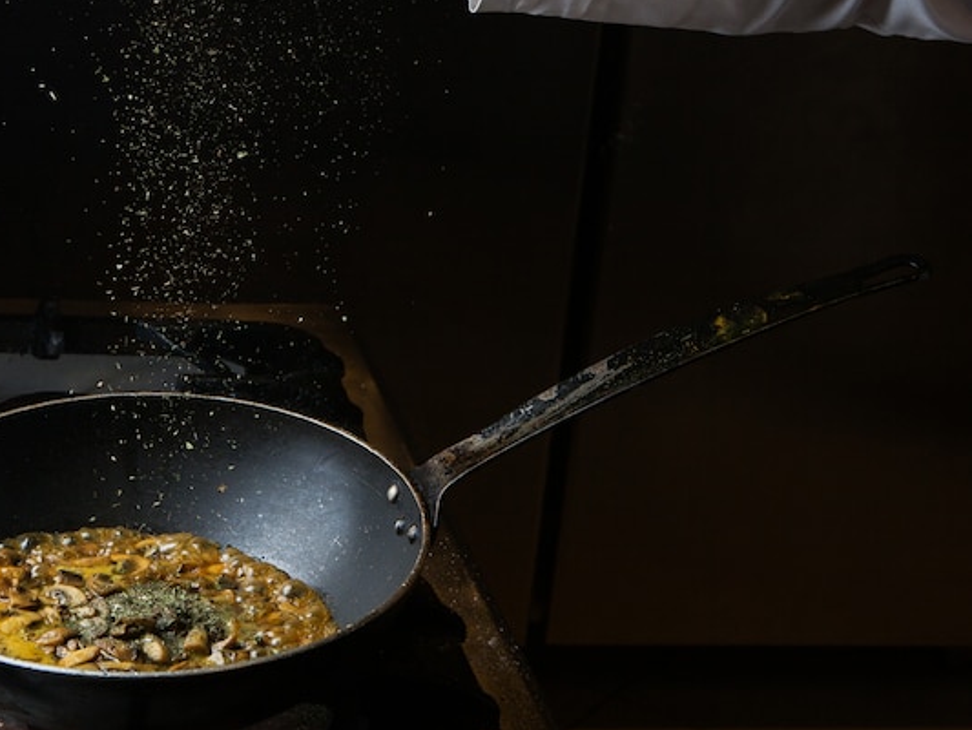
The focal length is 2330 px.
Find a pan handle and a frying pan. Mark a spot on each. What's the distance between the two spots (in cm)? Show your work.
Pan handle: at (651, 365), depth ≈ 105.5 cm
Frying pan: at (225, 504), depth ≈ 118.4 cm
Offset in the image plane ≈ 21.7 cm
Depth offset = 118.4 - 105.5 = 12.9 cm
Straight-line distance = √(offset in the image plane² + depth offset²) = √(21.7² + 12.9²) = 25.2 cm
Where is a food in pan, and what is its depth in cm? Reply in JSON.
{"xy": [123, 601], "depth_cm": 107.6}
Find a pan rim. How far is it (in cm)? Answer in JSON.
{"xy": [132, 676], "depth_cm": 90.8}
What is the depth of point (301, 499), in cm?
117.0
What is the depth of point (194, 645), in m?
1.043
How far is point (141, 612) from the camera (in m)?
1.066
